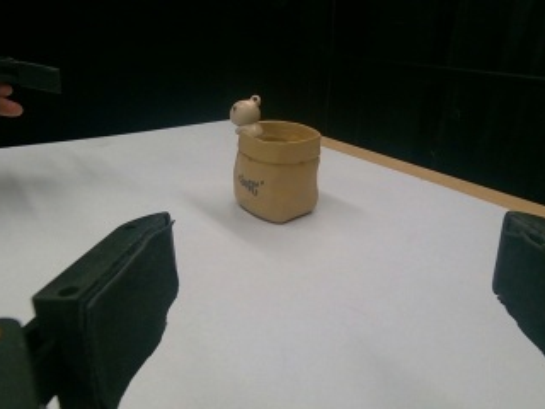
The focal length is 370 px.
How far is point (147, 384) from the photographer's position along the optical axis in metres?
0.185

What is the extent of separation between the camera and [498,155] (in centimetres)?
159.4

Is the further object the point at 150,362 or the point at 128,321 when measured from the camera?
the point at 150,362

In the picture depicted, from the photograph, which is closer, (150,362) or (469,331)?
(150,362)

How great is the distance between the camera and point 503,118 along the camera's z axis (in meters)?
1.523

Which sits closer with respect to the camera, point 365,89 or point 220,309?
point 220,309

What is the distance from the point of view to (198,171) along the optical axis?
0.462m

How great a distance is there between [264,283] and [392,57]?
152.0cm

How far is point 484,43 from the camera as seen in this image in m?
1.424

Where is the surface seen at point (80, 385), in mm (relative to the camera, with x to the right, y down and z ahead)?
(-32, 31, 65)

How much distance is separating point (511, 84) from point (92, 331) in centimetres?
126.0

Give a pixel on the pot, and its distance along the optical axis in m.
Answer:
(278, 171), 0.319 m

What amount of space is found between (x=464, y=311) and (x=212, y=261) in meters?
0.181

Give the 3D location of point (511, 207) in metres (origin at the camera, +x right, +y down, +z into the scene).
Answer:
(0.286, 0.003, 0.419)

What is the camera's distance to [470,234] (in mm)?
329

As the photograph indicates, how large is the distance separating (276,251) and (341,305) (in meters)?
0.078

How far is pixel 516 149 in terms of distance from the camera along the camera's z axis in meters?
1.568

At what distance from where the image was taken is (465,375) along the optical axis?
0.618ft
